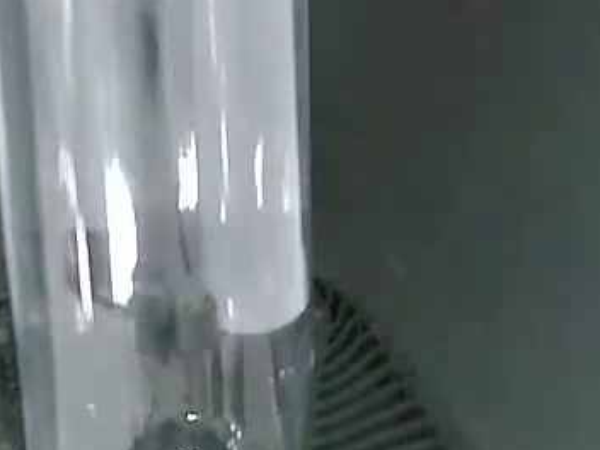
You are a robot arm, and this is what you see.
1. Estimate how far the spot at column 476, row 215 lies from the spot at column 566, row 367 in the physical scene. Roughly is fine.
68 millimetres
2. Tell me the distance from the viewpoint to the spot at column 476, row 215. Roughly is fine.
239 millimetres
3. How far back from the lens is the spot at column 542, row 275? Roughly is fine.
254 millimetres
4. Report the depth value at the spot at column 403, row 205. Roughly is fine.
228 millimetres
